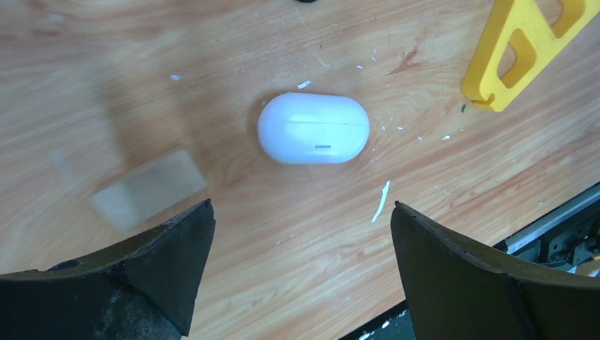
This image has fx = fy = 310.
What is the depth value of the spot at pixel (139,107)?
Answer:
15.2cm.
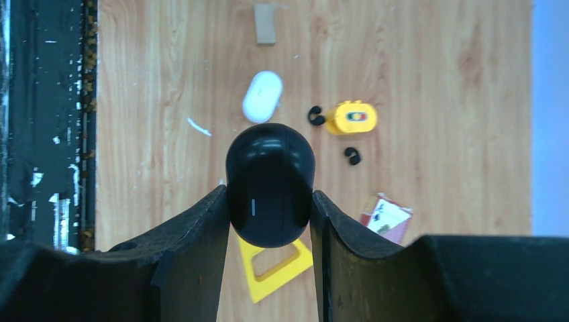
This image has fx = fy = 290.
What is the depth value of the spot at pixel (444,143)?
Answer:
46.7cm.
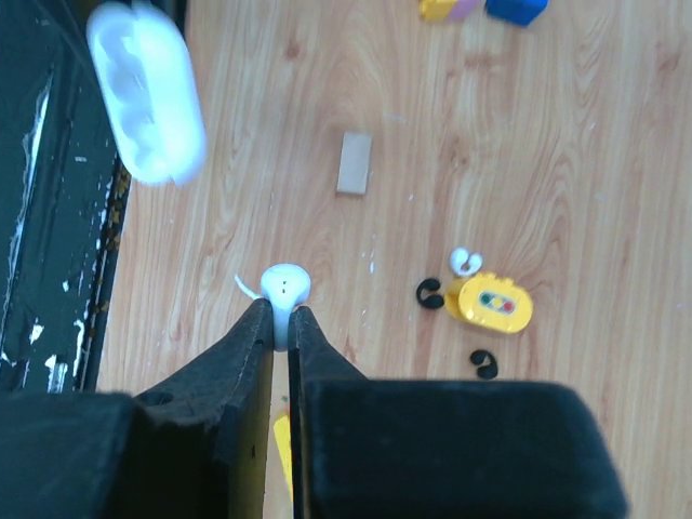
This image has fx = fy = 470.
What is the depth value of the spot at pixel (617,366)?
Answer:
44.2cm.
